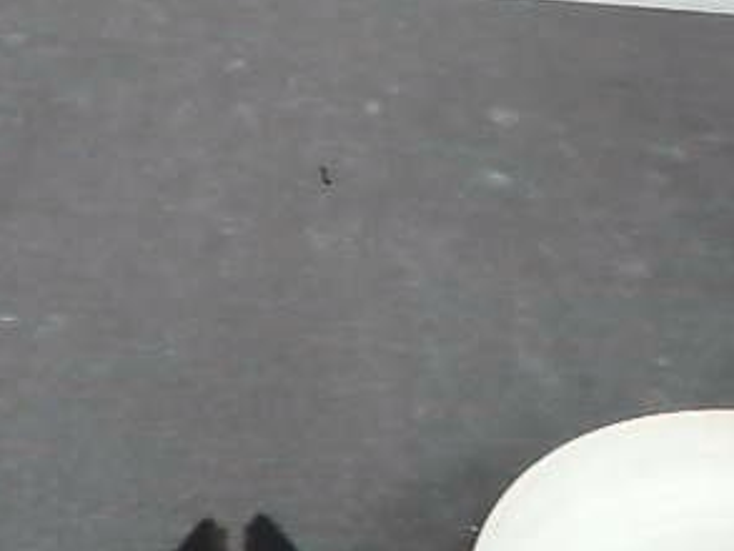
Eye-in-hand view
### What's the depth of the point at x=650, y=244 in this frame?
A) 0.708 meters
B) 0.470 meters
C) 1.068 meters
B

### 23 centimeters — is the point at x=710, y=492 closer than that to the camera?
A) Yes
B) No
B

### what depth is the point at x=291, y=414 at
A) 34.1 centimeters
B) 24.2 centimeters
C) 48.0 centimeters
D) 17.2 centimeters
A

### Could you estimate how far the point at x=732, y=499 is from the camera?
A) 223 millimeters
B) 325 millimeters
B

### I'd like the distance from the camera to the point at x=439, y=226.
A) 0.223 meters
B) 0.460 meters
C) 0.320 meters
B

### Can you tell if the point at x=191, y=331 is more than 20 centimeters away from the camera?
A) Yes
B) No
A

